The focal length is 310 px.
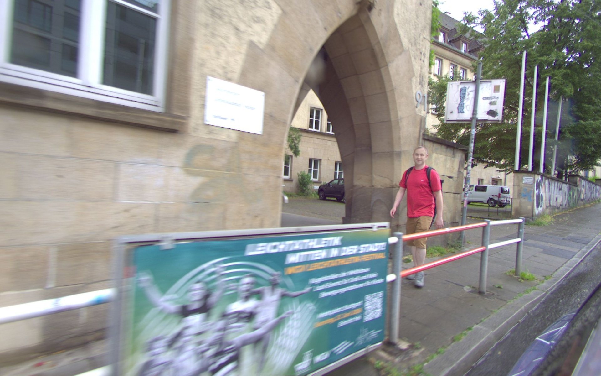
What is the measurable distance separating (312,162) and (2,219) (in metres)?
22.9

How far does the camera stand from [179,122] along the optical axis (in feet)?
9.04

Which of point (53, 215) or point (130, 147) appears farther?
point (130, 147)

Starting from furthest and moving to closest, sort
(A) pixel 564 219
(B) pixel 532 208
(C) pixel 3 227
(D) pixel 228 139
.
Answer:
(A) pixel 564 219 → (B) pixel 532 208 → (D) pixel 228 139 → (C) pixel 3 227

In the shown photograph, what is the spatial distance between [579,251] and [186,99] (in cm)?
875

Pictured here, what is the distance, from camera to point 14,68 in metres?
2.28

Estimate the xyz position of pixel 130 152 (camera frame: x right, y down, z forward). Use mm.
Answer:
(-1384, -257, 2591)

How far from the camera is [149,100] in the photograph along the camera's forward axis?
9.62ft

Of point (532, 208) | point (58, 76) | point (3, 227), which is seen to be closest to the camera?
point (3, 227)

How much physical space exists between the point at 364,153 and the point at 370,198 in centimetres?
85

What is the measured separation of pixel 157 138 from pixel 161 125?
0.12 meters

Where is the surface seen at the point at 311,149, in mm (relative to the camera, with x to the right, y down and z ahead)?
(1157, -2602, 24264)

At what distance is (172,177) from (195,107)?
0.67 metres

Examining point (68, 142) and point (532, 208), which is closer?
point (68, 142)

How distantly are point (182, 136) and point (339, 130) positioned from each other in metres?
4.36

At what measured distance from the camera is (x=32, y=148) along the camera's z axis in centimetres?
219

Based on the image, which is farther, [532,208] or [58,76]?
[532,208]

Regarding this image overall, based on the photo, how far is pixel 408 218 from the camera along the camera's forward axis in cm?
445

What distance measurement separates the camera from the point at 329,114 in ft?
22.8

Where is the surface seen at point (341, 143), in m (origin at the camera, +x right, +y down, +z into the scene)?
(0.96, -0.85, 6.66)

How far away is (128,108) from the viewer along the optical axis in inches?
97.4

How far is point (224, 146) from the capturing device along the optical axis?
3.16 metres

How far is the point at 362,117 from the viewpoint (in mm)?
5900
